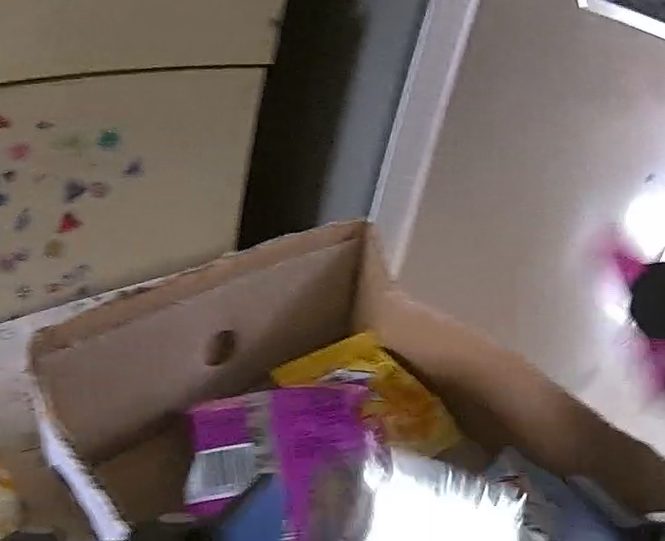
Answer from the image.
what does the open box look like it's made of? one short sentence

It looks like brown cardboard.

what is distance of the point at (213, 480) to the camera

22.1 centimeters

How far from the camera would you say the cream cabinet at (6, 190) is?

33.3 centimeters

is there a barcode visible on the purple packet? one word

Yes

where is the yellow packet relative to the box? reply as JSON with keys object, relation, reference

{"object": "yellow packet", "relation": "in", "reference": "box"}

